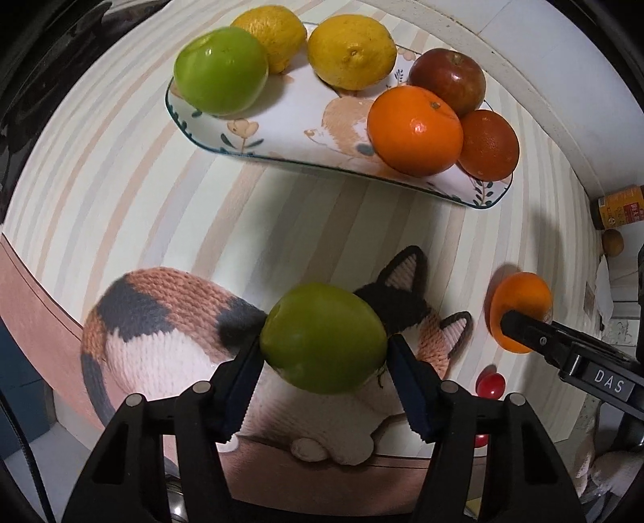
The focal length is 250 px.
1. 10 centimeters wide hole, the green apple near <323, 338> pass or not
yes
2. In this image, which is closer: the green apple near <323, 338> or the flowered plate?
The green apple sits closer.
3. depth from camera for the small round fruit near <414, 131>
The depth is 11.0 centimeters.
